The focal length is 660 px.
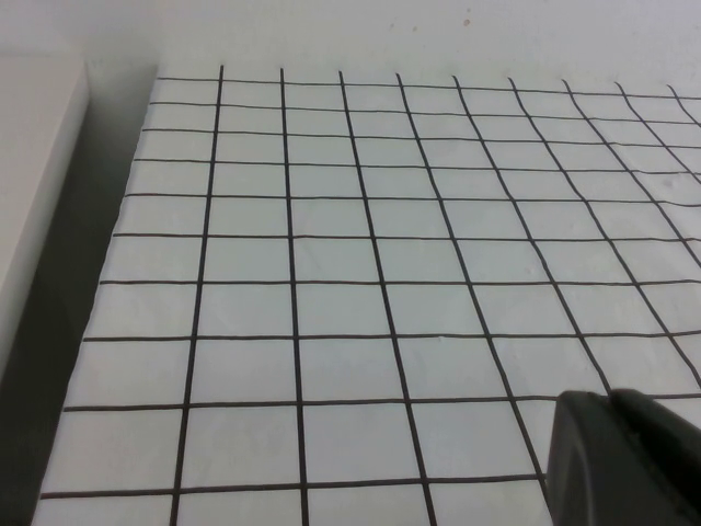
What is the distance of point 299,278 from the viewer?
0.36m

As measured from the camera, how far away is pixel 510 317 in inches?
13.79

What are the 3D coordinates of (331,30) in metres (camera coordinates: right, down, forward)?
(-0.012, -0.197, 0.541)

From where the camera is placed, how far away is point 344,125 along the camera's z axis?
496 millimetres

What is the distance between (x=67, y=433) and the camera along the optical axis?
27.4cm

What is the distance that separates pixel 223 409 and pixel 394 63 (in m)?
0.38

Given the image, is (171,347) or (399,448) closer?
(399,448)

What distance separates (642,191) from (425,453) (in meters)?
0.28

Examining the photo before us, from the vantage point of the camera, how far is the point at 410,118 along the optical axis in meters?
0.52

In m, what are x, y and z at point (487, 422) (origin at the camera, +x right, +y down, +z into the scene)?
(0.064, 0.068, 0.297)

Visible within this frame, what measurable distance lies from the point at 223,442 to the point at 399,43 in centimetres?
39.4

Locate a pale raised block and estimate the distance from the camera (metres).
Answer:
(34, 164), 0.423 metres

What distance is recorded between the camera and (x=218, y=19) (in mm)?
526

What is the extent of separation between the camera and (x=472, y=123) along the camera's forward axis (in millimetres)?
518

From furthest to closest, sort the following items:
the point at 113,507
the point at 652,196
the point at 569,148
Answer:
the point at 569,148 > the point at 652,196 > the point at 113,507

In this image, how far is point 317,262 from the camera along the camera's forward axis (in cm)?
37.2

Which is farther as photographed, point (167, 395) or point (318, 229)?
point (318, 229)
